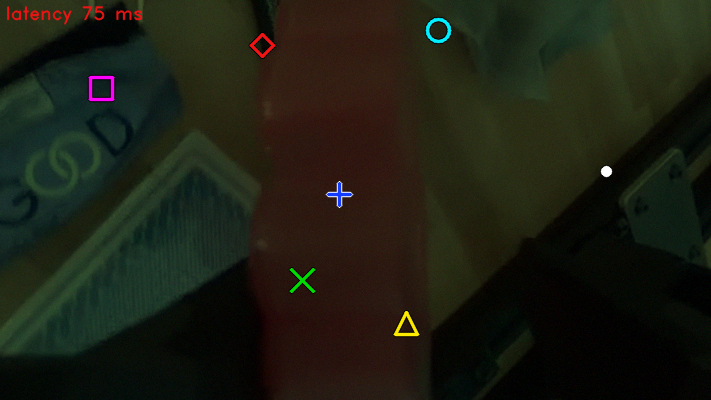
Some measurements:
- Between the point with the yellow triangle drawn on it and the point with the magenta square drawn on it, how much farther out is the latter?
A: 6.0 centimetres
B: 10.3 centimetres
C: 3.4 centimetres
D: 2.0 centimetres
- A
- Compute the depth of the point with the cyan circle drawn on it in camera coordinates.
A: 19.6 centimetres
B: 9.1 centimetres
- A
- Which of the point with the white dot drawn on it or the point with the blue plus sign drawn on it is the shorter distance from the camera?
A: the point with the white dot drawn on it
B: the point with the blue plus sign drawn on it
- B
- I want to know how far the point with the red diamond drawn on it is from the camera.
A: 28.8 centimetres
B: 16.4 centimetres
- B
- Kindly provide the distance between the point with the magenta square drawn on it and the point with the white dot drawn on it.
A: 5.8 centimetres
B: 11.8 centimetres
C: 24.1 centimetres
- C
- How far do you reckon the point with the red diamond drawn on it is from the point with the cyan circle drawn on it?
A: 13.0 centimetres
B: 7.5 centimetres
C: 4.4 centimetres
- B
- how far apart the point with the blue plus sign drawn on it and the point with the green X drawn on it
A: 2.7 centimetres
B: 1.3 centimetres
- B
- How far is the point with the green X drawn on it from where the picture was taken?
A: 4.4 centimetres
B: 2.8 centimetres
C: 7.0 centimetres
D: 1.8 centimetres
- C
